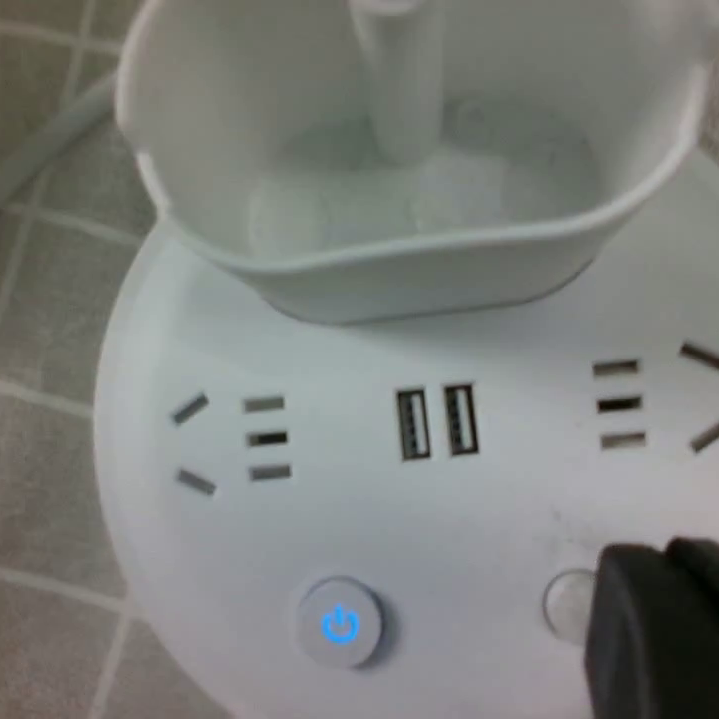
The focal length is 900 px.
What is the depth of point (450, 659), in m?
0.16
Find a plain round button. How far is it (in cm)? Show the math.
Location: (337, 620)
Edges: (340, 578), (340, 667)
Size in pixels = 667 - 578 = 89 px
True size: about 1.6 cm
Distance from the camera = focal length * true size / size in pixels = 900 * 1.6 / 89 = 16.2 cm
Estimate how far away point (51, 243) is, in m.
0.20
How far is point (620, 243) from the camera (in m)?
0.16
